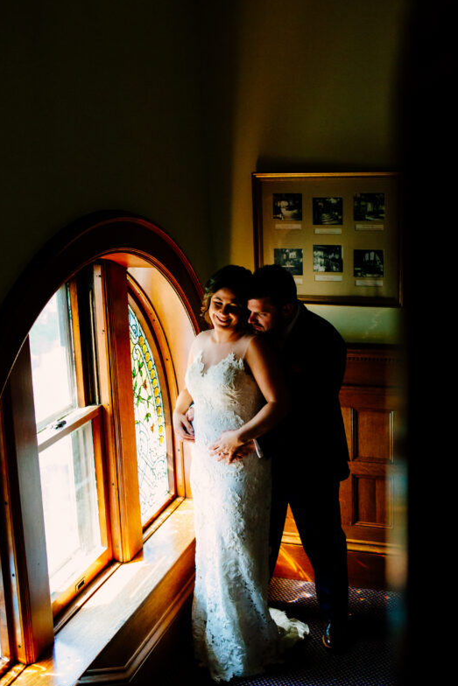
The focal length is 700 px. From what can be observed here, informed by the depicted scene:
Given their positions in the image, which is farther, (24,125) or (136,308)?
(136,308)

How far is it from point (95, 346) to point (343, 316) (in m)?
1.38

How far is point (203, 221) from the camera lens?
3.66 metres

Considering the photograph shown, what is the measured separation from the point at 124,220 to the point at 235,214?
1259 millimetres

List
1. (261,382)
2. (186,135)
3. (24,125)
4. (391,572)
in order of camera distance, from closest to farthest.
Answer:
1. (391,572)
2. (24,125)
3. (261,382)
4. (186,135)

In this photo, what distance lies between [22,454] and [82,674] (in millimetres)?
787

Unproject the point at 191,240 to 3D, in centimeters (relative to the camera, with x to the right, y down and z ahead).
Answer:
(-19, -51, 347)

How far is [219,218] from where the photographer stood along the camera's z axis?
12.4 feet

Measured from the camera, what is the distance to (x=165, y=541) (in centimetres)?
339

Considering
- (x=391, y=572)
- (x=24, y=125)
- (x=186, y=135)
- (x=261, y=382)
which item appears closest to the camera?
(x=391, y=572)

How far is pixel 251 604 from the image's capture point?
9.56 ft

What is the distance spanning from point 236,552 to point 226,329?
2.92 ft

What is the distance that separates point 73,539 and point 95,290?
103 centimetres

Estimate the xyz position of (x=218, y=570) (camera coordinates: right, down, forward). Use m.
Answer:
(-0.04, 0.92, 2.86)

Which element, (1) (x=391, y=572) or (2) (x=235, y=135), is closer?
(1) (x=391, y=572)

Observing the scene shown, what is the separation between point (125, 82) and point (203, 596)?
6.89 ft

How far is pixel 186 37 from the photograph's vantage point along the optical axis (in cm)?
333

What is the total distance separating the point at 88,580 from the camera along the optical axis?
2.93 metres

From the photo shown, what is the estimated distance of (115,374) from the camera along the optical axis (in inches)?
117

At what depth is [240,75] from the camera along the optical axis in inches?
141

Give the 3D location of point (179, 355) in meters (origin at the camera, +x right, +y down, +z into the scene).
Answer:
(-0.25, 0.06, 3.58)

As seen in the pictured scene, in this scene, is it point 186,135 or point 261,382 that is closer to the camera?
point 261,382

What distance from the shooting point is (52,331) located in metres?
2.70
